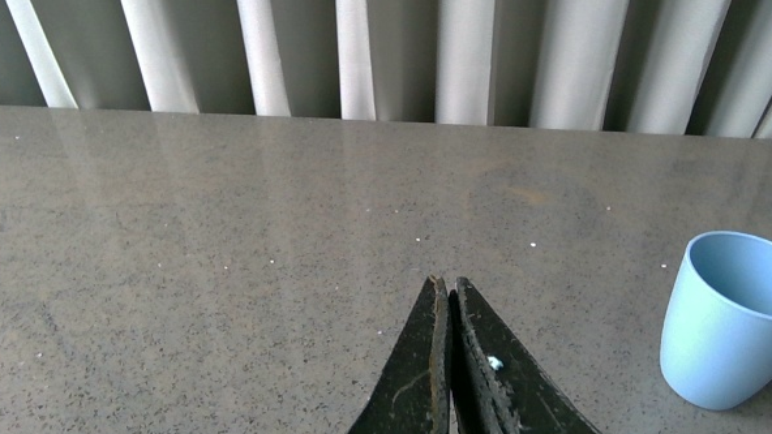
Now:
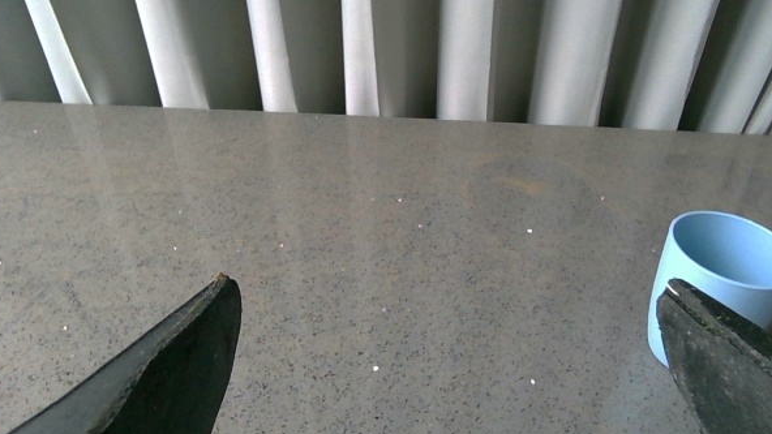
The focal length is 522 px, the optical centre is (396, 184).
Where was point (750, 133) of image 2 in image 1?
[760, 137]
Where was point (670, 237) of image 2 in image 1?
[687, 260]
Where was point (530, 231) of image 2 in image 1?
[533, 245]
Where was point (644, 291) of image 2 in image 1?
[655, 311]
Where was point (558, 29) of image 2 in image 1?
[562, 30]
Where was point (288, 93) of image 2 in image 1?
[281, 96]
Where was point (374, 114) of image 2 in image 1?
[371, 118]
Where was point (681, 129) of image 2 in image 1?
[689, 133]
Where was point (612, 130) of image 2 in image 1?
[617, 135]
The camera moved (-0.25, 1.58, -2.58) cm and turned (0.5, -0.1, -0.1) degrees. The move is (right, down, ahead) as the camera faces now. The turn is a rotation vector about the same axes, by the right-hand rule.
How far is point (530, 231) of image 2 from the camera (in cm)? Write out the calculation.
Match in image 1: (533, 245)
Lens distortion: small
Corrected for the turn = (533, 245) rotated by (-0.5, 0.1, 0.1) degrees = (534, 250)
Shift in y = 250 - 231 = 19 px
Pixels from centre = 250 - 184 = 66 px
Depth = (focal length × move down - pixels from centre × move ahead) / shift = (522 × 1.58 - 66 × (-2.58)) / 19 = (824.76 - (-170.28)) / 19 = 995.04 / 19 = 52.4 cm
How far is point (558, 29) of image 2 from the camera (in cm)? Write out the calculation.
Match in image 1: (562, 30)
Lens distortion: small
Corrected for the turn = (562, 30) rotated by (-0.5, 0.1, 0.1) degrees = (563, 35)
Shift in y = 35 - 29 = 6 px, too small to triangulate
Depth ≈ 65.6 cm
